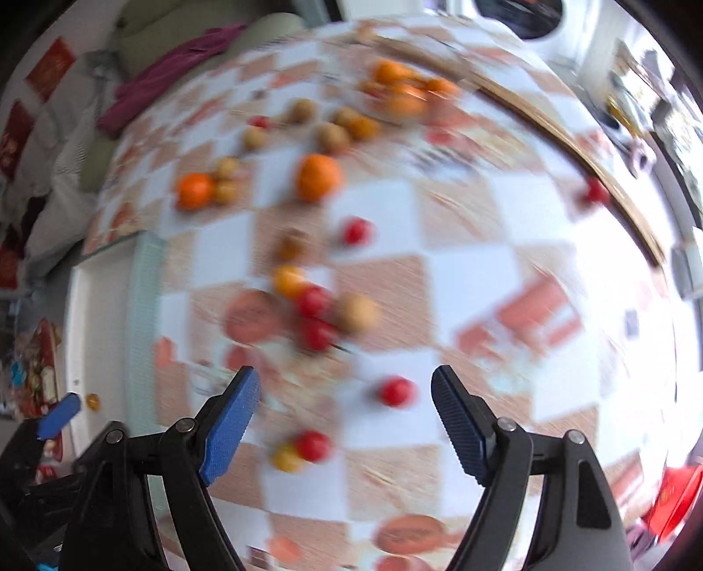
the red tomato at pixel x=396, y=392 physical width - 2.2 centimeters.
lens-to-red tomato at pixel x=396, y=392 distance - 14.7 centimeters.
